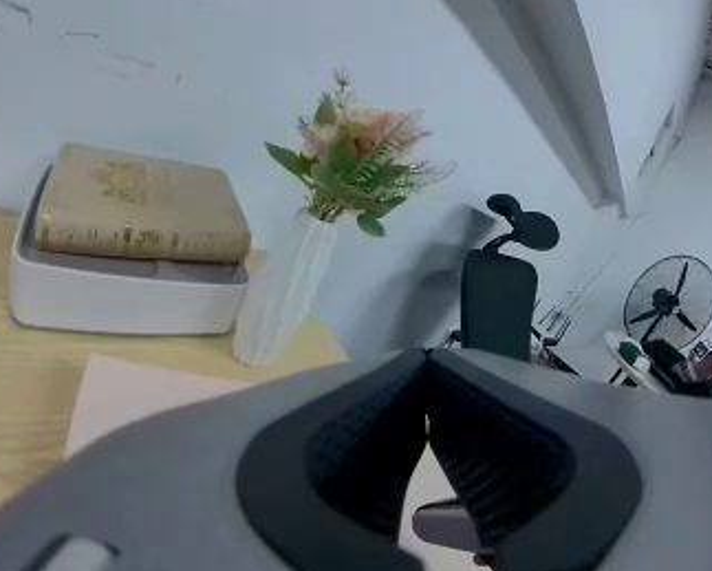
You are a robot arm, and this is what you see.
The vector from the thin white strip at pixel (430, 492) to the spot at (549, 270) has a length of 80.7 inches.
The vector from the spot at (208, 56) to the spot at (223, 327) has a length of 14.4 inches.
The vector from the spot at (190, 241) to the spot at (256, 133) has a length of 9.3 inches.
The vector from the spot at (541, 151) to the spot at (433, 298) has a length of 27.6 inches.
The distance between the lens and the spot at (208, 56) is 15.1 inches.
Of the two, the spot at (256, 133) and the thin white strip at pixel (430, 492), the one nearest the camera is the thin white strip at pixel (430, 492).
The estimated depth of the spot at (223, 327) from the camera is 17.6 inches.
The depth of the spot at (433, 298) is 49.0 inches.
